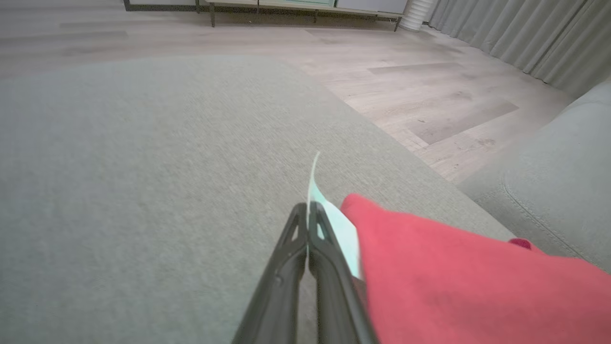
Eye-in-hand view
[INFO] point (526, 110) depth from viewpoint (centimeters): 160
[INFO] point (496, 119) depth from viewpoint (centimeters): 136
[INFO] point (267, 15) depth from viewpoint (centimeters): 193
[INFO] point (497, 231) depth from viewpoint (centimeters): 23
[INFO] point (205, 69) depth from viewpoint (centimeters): 33
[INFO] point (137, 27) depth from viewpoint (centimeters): 131
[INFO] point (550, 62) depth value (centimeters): 227
